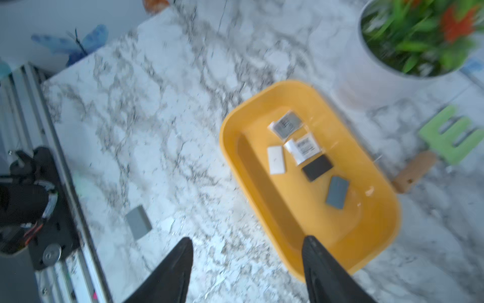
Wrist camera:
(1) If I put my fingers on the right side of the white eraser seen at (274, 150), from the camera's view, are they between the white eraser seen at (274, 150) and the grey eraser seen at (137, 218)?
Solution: no
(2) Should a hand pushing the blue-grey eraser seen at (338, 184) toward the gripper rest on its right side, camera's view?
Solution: yes
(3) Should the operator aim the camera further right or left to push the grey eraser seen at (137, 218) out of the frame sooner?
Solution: right
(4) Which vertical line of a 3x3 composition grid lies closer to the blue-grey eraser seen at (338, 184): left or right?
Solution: right
